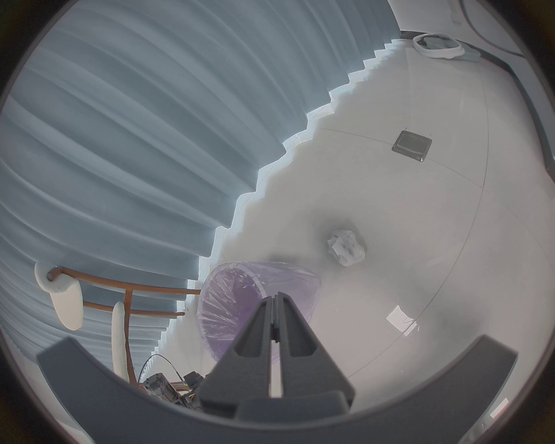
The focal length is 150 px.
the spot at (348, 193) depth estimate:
46.8 centimetres
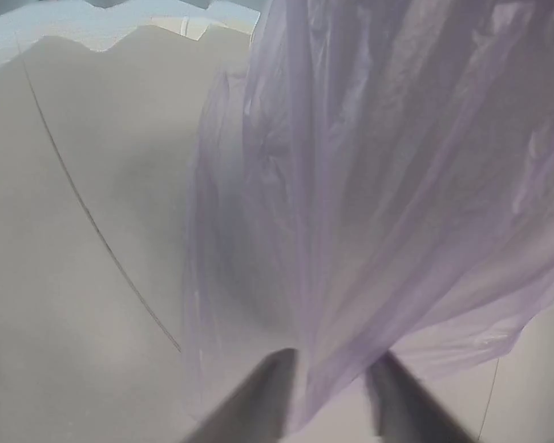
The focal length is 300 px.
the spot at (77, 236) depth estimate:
21.2 centimetres
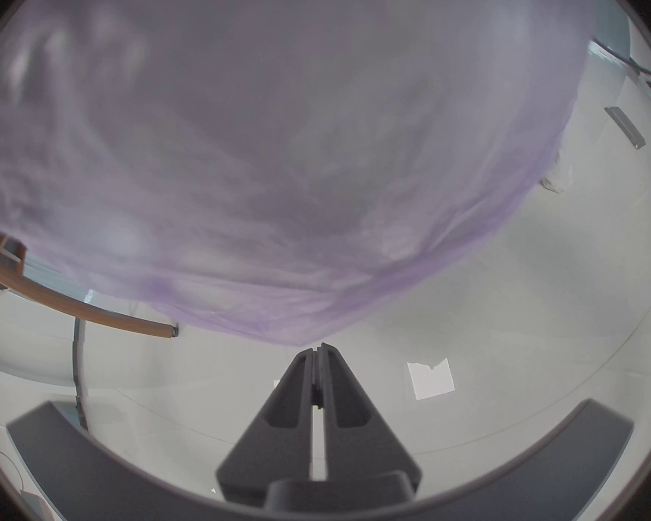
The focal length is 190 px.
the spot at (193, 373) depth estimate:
29.4 centimetres
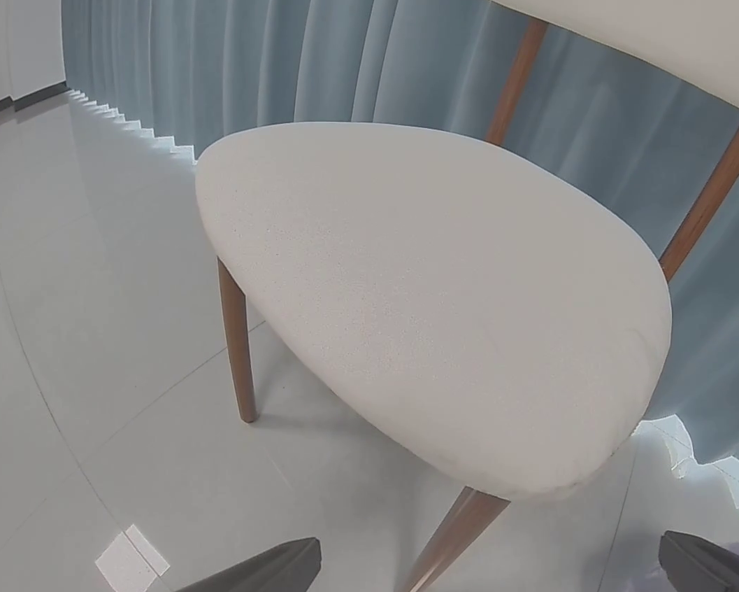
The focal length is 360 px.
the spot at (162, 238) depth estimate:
95.0 centimetres
